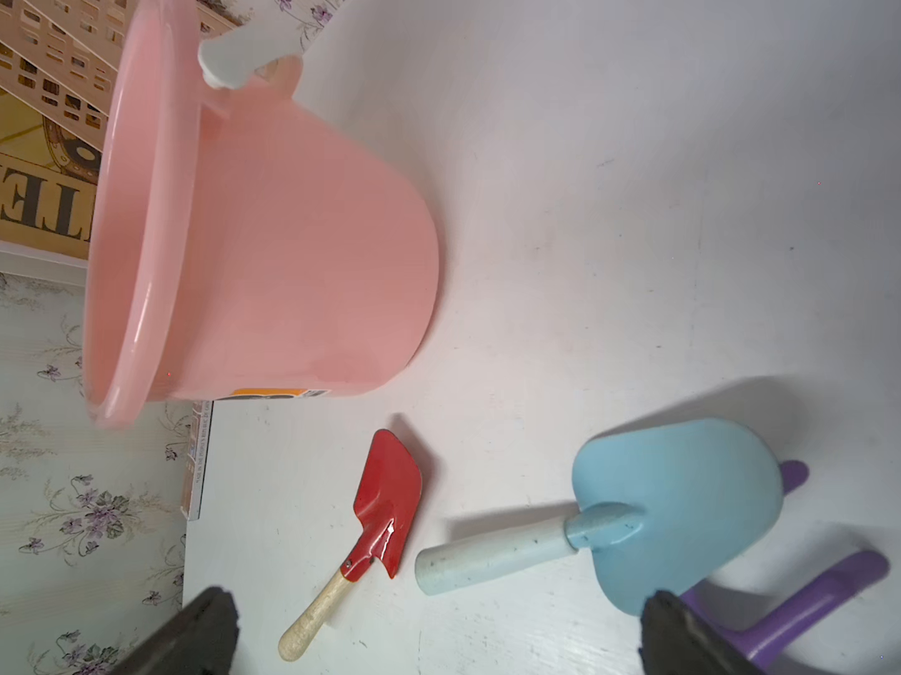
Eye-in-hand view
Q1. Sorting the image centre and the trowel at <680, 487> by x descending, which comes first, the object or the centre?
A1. The object

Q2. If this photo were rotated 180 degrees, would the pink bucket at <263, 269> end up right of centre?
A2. Yes

